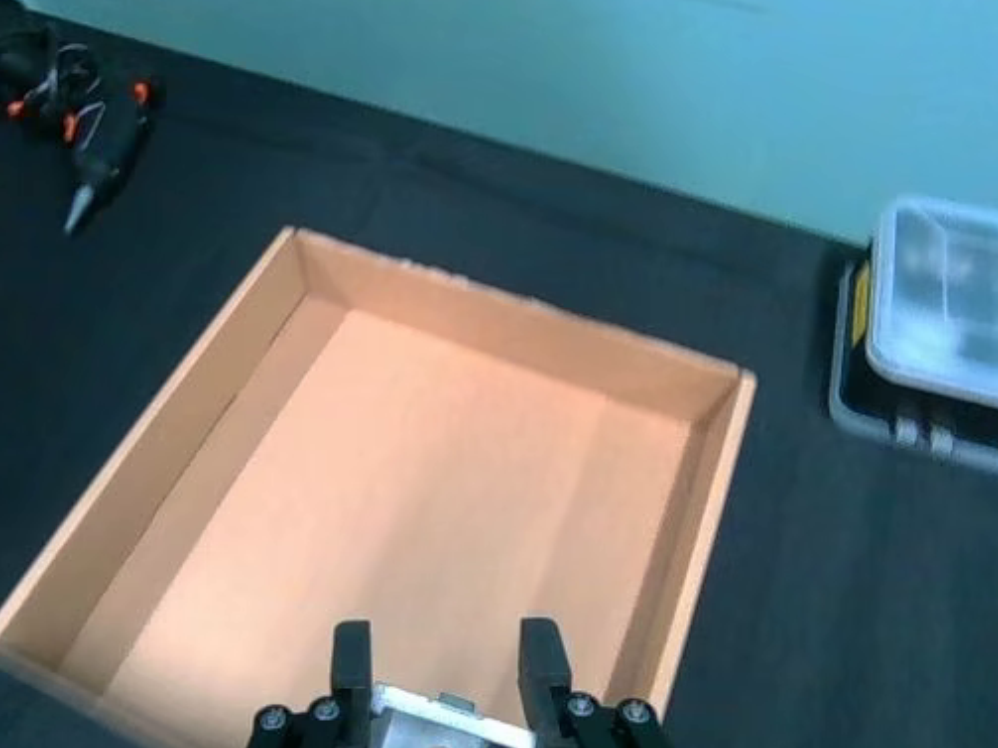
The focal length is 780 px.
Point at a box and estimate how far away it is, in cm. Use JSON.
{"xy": [431, 455], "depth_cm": 32.0}
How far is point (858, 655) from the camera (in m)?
0.270
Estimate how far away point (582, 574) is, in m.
0.289
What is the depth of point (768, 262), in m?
0.370
